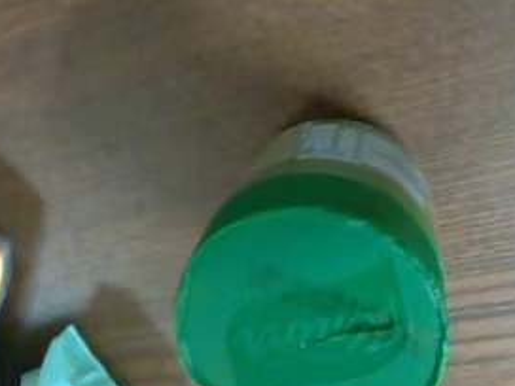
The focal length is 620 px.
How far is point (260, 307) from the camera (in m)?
0.143
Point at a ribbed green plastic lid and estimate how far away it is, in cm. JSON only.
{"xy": [313, 330], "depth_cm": 14.1}
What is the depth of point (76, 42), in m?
0.226
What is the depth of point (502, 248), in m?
0.218
